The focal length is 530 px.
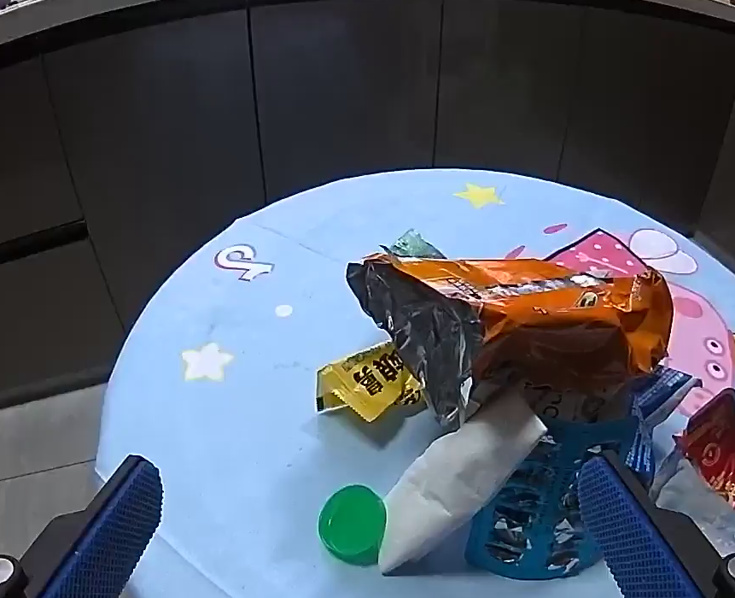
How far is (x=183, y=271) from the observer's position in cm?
43.6

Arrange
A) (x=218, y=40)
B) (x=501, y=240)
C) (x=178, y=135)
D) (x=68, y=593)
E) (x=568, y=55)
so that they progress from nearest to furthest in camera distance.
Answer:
(x=68, y=593) → (x=501, y=240) → (x=218, y=40) → (x=178, y=135) → (x=568, y=55)

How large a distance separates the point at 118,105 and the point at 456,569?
0.82m

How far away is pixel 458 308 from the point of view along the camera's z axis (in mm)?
180

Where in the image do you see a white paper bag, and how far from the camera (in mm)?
(457,471), 216 mm

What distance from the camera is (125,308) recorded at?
97.9cm

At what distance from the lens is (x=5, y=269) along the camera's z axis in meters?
0.82

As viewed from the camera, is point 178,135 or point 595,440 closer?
point 595,440

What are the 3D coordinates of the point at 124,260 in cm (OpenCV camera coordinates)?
(-45.9, -7.6, 91.6)

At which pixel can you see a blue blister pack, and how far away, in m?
(529,514), 0.219 m

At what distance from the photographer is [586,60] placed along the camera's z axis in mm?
993

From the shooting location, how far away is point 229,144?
863 millimetres

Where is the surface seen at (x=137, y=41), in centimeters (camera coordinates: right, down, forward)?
(-36.0, -40.6, 69.5)

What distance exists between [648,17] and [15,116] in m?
1.30

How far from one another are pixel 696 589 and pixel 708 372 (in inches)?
13.74

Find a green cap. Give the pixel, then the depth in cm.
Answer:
(352, 524), 25.2 cm

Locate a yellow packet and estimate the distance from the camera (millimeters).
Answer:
[367, 386], 306 millimeters

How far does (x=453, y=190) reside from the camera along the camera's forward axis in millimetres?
542

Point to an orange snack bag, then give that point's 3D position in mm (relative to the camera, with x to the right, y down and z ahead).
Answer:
[559, 326], at (70, 10, 182)

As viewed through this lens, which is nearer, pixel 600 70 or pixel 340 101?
pixel 340 101

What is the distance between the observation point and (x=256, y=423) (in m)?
0.32

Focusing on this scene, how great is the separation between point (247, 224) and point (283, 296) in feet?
0.38
